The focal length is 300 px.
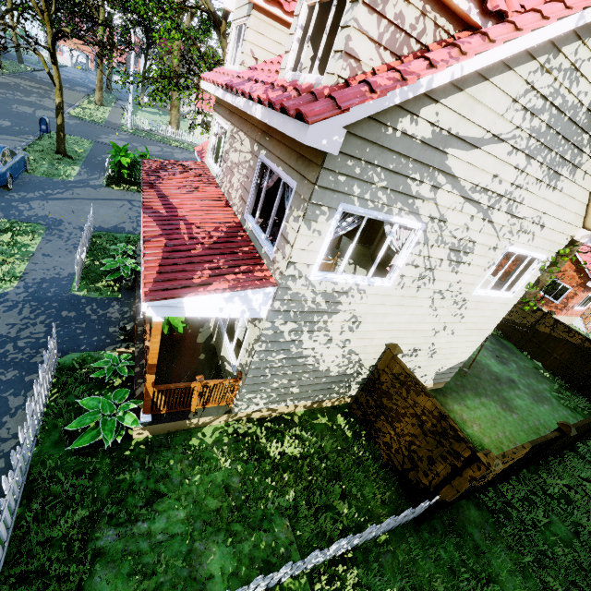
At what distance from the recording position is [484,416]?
10266 mm

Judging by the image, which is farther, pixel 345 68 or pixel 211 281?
pixel 211 281

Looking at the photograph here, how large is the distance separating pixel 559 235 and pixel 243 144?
325 inches

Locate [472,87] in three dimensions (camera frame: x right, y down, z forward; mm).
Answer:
(2504, -2948, 4184)

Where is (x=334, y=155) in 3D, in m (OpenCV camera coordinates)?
(0.53, -1.91, 4.03)

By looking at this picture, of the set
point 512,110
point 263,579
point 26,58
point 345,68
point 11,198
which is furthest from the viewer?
point 26,58

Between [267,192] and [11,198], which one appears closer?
[267,192]

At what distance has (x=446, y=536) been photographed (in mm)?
6422

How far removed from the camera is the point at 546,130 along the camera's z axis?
17.1ft

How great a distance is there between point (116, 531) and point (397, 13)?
8.50 metres

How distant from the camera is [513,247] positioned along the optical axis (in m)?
7.09

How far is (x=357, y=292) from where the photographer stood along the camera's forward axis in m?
5.88

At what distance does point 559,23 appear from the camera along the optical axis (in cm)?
382

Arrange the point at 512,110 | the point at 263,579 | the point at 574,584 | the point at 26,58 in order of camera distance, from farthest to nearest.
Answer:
the point at 26,58
the point at 574,584
the point at 512,110
the point at 263,579

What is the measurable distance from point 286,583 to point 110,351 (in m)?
6.24

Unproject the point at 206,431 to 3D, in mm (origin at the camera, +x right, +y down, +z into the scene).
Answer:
(-1950, 2980, 6465)

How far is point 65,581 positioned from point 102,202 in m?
14.6

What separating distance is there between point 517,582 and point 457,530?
4.08ft

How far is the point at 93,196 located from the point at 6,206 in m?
3.66

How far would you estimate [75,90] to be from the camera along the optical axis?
38.7m

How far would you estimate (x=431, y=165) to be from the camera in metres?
4.75

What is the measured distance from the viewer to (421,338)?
8031mm

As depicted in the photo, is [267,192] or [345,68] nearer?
[345,68]
